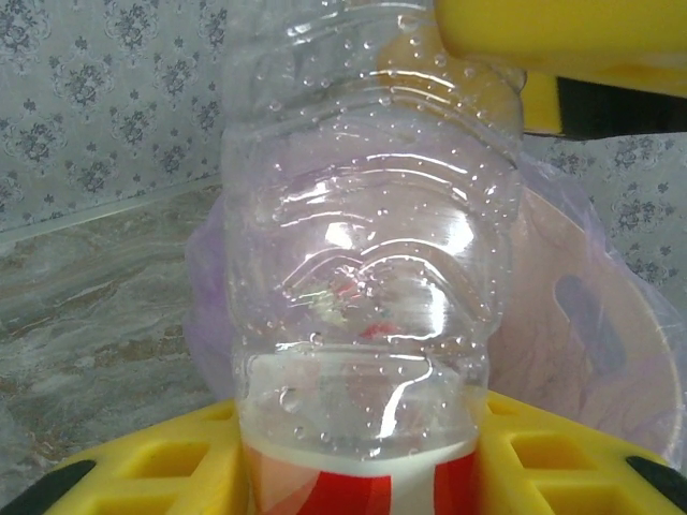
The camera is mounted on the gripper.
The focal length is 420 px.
farther from viewpoint the red label at 333,491 vs point 588,152 = point 588,152
distant one of point 18,440, point 6,119 = point 6,119
farther target (point 117,61, point 513,435) = point 117,61
depth at point 48,171 = 51.3 centimeters
depth reading for point 58,69 = 45.0 centimeters
